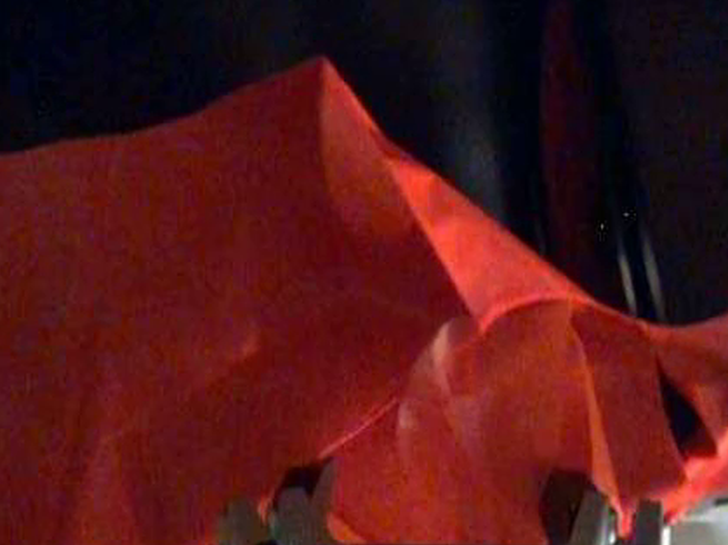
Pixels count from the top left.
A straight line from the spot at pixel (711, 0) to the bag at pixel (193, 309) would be 30 cm long.
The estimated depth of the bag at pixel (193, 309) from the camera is 27 cm.
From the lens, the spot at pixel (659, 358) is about 24 cm away.
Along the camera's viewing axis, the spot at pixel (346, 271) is 26 cm out.
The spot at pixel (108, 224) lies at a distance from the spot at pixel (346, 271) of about 14 cm.
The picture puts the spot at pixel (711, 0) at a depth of 30 cm.
